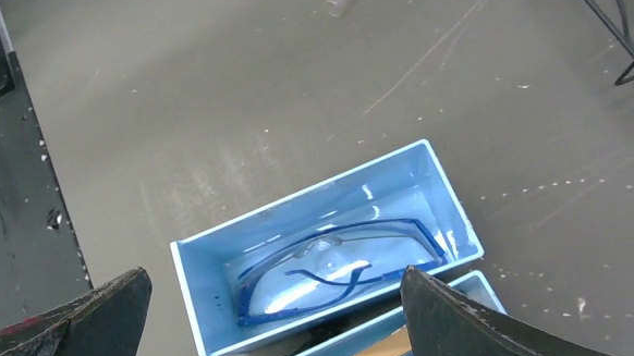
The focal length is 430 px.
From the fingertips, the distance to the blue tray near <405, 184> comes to 0.179 metres.
